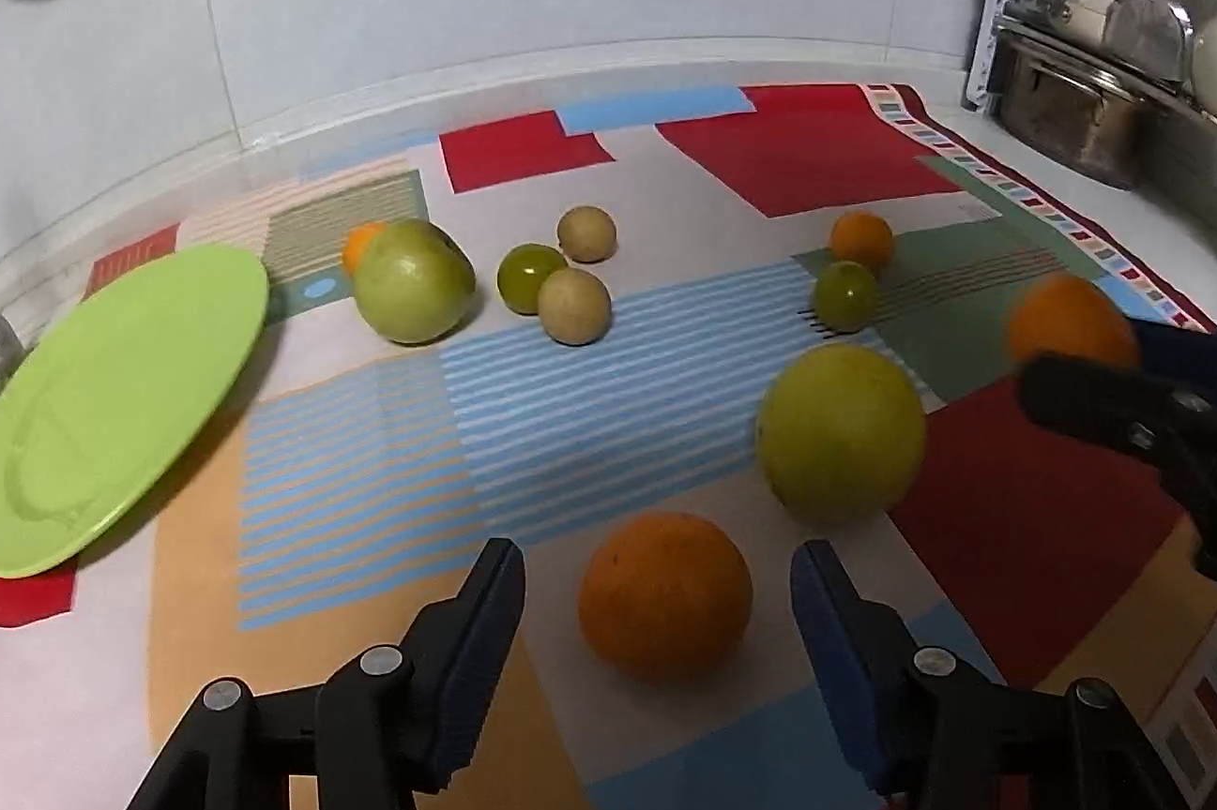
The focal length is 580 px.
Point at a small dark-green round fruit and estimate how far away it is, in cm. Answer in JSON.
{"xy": [525, 267], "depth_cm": 21.9}
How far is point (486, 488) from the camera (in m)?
0.173
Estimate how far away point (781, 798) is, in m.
0.111
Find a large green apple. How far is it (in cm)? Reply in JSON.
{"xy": [417, 284], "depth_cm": 19.5}
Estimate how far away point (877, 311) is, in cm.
24.2
